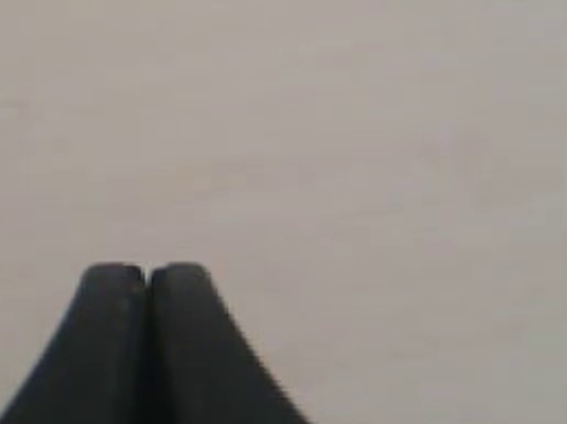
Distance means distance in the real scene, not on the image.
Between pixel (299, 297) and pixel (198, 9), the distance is 19 cm.
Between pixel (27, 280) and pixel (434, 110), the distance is 18 cm.
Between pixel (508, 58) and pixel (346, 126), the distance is 8 cm.
